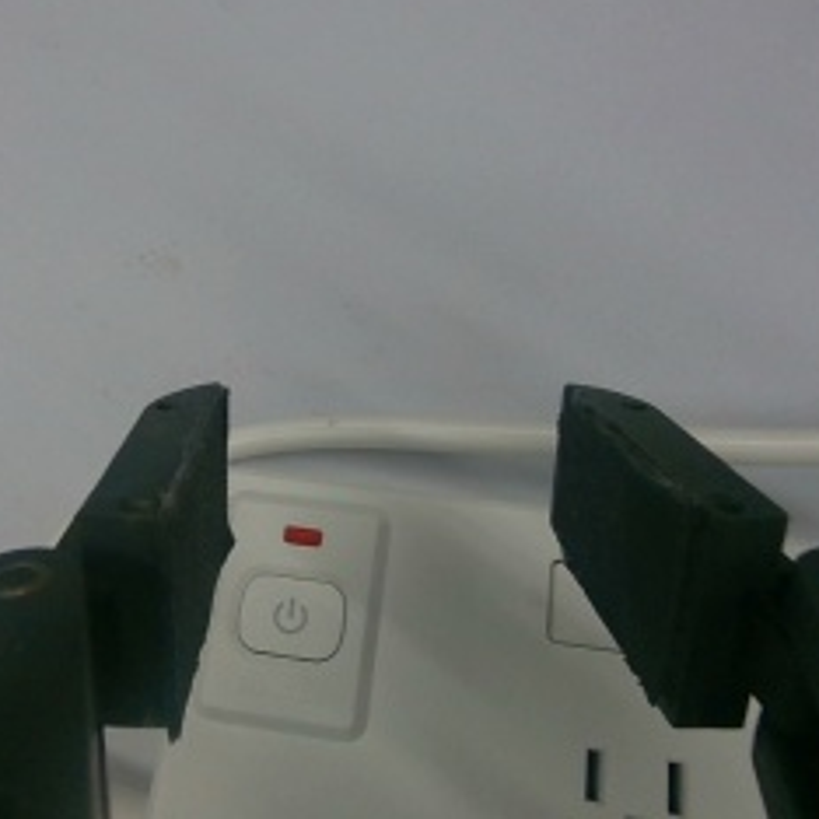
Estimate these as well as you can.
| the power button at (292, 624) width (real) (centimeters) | 1.6 |
